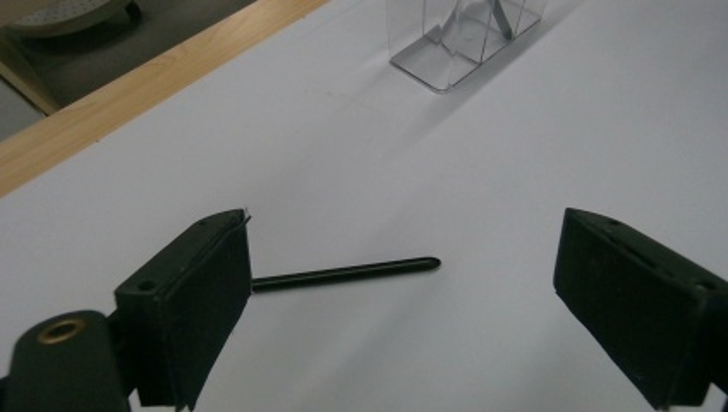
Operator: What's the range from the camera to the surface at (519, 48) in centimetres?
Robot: 29.2 centimetres
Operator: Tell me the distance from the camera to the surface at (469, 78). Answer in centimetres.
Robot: 28.0 centimetres
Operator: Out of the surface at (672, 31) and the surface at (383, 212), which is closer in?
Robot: the surface at (383, 212)
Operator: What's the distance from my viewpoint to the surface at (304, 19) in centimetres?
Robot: 34.1 centimetres
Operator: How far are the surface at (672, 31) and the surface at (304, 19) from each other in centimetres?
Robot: 29.9 centimetres
